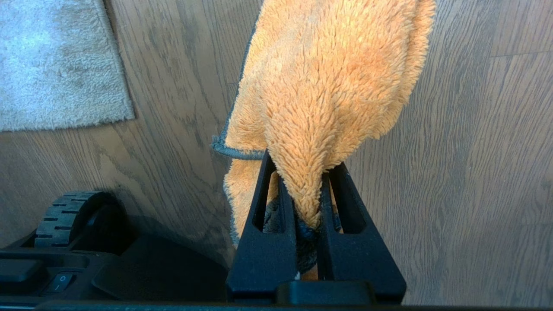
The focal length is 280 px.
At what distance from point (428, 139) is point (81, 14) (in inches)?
21.42

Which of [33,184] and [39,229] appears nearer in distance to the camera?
[39,229]

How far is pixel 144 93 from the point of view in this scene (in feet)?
1.402

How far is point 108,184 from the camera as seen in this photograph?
499mm

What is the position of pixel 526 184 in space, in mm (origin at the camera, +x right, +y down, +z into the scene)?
(456, 55, 488)

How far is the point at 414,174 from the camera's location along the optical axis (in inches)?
18.92

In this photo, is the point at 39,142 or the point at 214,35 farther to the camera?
the point at 39,142

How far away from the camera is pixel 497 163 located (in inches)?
18.50

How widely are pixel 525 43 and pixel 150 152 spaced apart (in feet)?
1.962

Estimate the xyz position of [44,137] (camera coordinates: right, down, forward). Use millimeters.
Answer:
(-389, -29, 462)

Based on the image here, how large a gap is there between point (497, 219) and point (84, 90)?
751mm

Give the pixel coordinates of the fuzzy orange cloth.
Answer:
(332,87)

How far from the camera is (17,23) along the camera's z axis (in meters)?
0.376

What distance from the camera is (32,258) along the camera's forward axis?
0.348 metres

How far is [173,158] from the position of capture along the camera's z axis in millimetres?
474

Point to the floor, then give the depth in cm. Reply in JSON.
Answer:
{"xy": [475, 172], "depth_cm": 47.8}

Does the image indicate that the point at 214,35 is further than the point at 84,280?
Yes

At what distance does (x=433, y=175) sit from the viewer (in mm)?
481

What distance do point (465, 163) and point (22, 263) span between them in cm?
66.2
